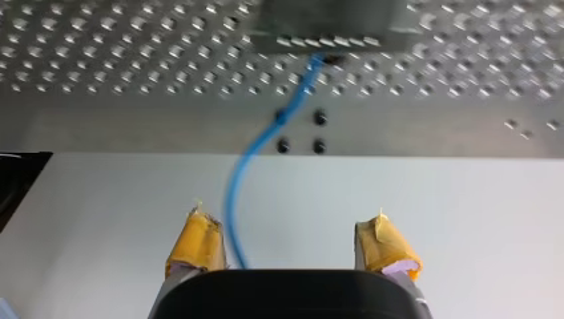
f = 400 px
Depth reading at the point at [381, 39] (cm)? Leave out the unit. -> 25.4
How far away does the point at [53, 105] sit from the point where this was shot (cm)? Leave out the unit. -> 31.4
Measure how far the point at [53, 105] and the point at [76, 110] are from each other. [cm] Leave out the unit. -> 1.7
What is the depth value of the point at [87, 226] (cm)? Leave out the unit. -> 77.3
